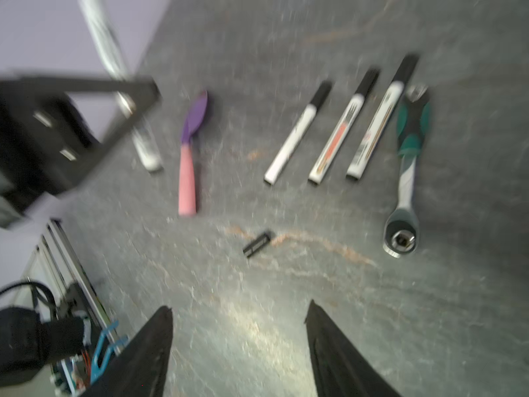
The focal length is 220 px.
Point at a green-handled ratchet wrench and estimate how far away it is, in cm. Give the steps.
Position in the image: (413, 123)
Edge pixels: (399, 257), (415, 86)
Span in the image = √((415 - 399)² + (257 - 86)²) = 172 px
Physical span ≈ 16.0 cm
Depth = focal length × physical span / span in the image = 220 × 16.0 / 172 = 20.5 cm
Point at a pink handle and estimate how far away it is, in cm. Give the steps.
Position in the image: (186, 177)
Edge pixels: (187, 144), (187, 216)
Span in the image = 216 - 144 = 72 px
Physical span ≈ 10.7 cm
Depth = focal length × physical span / span in the image = 220 × 10.7 / 72 = 32.7 cm
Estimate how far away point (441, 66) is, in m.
0.222
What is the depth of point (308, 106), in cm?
27.8
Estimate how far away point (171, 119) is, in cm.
41.8
